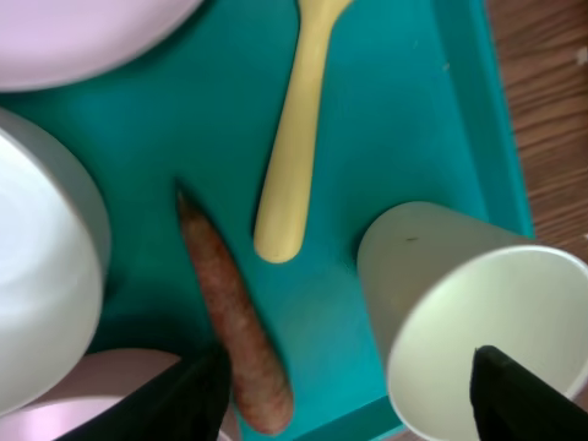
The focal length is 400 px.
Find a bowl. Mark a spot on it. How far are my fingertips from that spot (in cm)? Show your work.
Where the fingertips would meet: at (348, 362), depth ≈ 9.5 cm
Bowl: at (34, 226), depth ≈ 15.4 cm
Forward = object depth − fingertip depth = 15.4 − 9.5 = 5.9 cm
Right of the fingertips ≈ -12.3 cm
Down from the fingertips ≈ -3.2 cm
Straight-line distance = √(forward² + right² + down²) = √(5.9² + (-12.3)² + (-3.2)²) = 14.0 cm
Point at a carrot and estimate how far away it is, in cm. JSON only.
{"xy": [260, 384], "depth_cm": 18.3}
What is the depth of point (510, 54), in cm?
18.6
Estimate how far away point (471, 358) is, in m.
0.140
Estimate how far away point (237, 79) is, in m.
0.162
